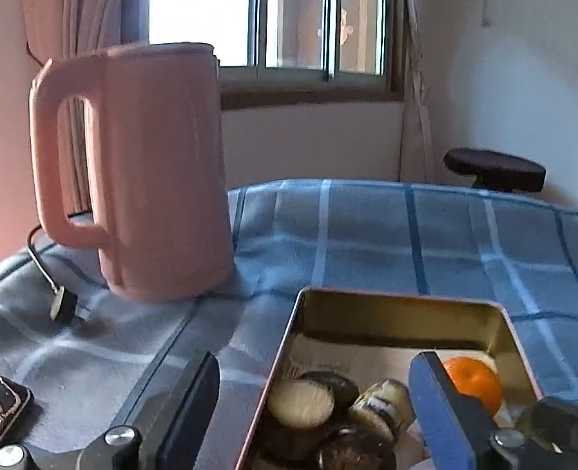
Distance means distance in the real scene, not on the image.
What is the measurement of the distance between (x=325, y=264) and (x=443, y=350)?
0.162 metres

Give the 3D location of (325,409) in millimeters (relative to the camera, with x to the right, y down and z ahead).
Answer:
(17, 86, 183)

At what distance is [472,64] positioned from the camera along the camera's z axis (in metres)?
2.285

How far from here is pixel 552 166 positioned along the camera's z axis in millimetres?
2145

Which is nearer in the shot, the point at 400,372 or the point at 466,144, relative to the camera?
the point at 400,372

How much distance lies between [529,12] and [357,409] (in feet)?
8.998

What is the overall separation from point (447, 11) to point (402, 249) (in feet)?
8.459

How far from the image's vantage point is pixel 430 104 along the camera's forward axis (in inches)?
100.39

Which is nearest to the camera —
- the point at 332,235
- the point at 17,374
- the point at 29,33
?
the point at 17,374

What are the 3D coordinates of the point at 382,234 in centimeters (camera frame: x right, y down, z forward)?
(10.4, -0.1, 43.5)

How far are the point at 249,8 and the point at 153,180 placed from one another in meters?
1.356

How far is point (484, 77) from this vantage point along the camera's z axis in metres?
2.260

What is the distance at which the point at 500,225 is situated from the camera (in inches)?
17.14

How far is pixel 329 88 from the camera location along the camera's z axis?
1.767m

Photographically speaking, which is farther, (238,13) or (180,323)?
(238,13)

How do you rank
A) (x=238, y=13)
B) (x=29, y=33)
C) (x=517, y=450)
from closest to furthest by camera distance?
1. (x=517, y=450)
2. (x=29, y=33)
3. (x=238, y=13)

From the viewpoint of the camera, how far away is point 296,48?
66.41 inches

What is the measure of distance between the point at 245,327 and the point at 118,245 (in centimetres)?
13.5

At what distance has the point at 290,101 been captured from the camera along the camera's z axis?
5.124ft

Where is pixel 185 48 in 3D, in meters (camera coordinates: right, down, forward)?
(-0.086, -0.154, 0.294)

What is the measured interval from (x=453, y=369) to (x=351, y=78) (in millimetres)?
2047

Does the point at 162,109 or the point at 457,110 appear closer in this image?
the point at 162,109

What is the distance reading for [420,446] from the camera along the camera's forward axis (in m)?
0.196
